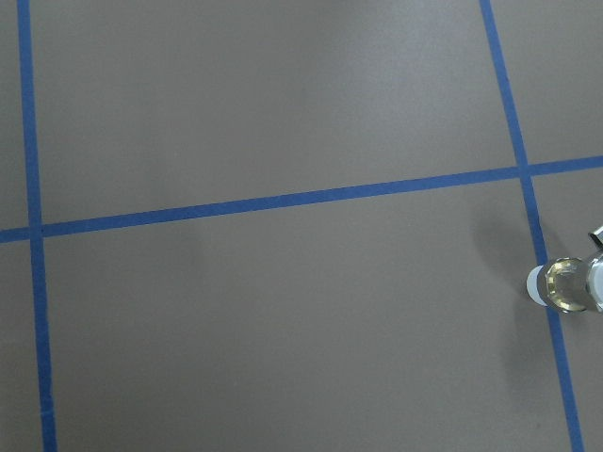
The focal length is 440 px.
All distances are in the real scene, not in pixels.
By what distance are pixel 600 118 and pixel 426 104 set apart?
157 millimetres

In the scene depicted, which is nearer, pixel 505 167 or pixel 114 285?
pixel 114 285

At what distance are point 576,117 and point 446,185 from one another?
13.5cm

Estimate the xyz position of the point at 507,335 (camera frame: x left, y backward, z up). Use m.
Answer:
(-0.167, -0.355, -0.088)

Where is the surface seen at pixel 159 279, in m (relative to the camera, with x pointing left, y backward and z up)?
(0.112, -0.345, -0.040)

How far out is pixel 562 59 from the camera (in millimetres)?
388

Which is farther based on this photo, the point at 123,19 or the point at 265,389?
the point at 123,19

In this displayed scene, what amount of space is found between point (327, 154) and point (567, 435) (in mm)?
298

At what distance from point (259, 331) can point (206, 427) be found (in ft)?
0.267

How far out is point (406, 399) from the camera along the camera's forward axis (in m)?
0.345

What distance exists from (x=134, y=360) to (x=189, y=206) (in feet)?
0.415

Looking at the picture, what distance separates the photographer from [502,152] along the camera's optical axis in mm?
374

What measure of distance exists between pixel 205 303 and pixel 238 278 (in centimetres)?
3.2

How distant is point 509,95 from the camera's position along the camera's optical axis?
38.1cm

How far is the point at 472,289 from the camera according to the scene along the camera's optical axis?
0.358 meters

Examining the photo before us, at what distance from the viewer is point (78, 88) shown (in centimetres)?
36.0

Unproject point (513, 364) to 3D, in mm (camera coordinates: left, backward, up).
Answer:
(-171, -353, -111)

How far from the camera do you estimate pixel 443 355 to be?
351 mm

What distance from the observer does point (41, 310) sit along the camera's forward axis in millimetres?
337

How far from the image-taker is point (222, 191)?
35.6 centimetres
